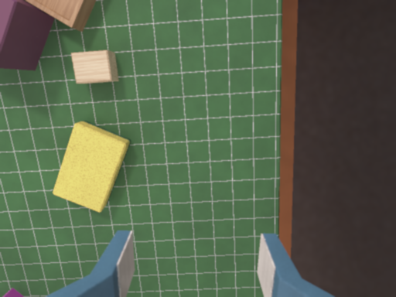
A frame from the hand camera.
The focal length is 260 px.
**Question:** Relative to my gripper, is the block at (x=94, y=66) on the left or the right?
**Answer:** left

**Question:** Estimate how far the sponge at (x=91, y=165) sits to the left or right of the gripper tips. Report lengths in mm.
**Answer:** left by 125

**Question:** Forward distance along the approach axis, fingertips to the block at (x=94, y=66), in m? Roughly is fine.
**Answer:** 0.18

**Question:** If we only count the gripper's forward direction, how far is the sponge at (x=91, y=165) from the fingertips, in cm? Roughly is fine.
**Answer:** 18

